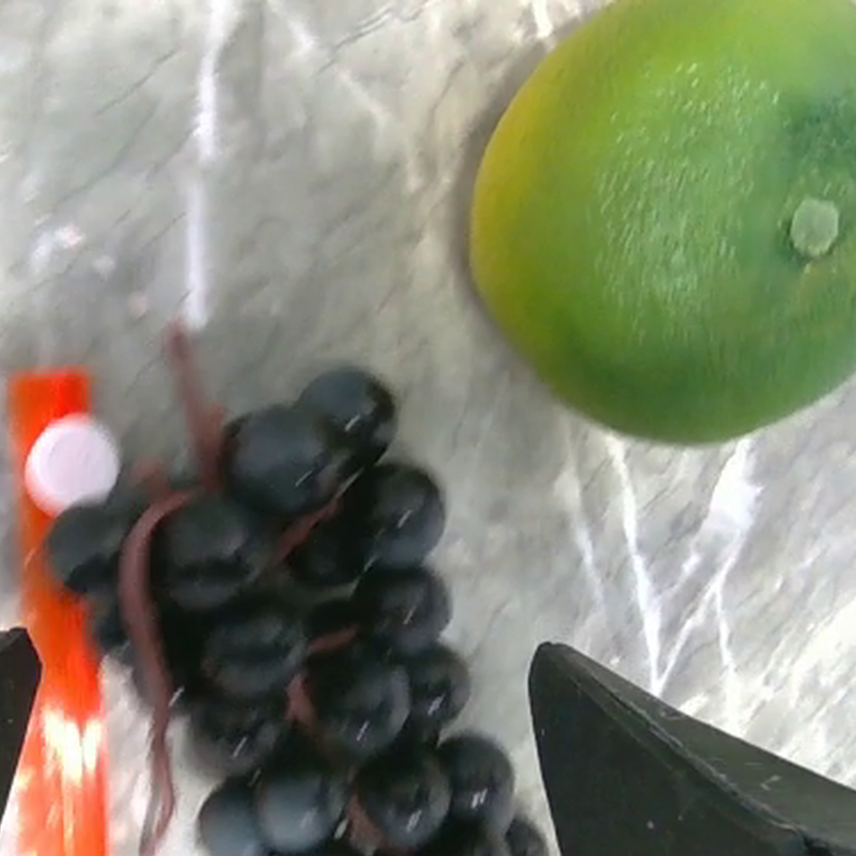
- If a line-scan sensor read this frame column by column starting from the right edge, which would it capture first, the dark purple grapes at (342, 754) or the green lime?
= the green lime
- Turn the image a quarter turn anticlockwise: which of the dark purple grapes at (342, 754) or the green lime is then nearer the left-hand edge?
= the green lime
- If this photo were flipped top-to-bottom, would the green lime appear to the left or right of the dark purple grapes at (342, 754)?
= right
